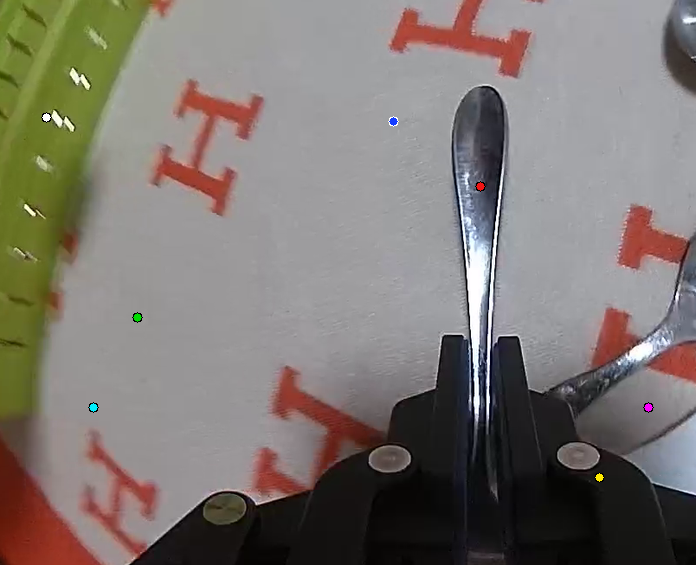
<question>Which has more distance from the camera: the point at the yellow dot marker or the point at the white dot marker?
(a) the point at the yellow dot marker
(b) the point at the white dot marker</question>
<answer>b</answer>
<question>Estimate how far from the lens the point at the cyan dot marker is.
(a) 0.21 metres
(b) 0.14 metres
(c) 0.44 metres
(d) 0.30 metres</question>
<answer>a</answer>
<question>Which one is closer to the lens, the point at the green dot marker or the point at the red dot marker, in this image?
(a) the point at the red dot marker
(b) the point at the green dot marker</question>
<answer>a</answer>
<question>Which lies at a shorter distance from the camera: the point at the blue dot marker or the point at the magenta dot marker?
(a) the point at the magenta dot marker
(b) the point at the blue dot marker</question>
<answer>a</answer>
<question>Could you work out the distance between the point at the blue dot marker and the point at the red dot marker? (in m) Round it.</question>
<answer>0.04 metres</answer>
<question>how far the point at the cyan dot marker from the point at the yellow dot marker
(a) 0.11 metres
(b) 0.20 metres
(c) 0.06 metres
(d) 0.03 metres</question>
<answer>b</answer>
